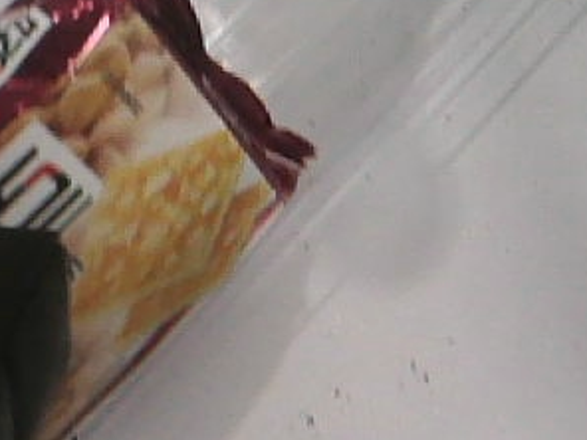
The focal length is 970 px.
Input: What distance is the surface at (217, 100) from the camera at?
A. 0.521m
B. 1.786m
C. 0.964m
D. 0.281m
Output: D
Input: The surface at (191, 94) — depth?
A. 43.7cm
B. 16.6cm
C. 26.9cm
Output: C
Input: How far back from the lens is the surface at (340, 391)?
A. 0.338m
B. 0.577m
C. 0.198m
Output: A
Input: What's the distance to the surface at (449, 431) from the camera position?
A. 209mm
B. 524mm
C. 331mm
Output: C
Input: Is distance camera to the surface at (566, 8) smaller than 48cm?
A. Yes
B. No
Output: A
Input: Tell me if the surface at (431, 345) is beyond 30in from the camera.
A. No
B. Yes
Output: A
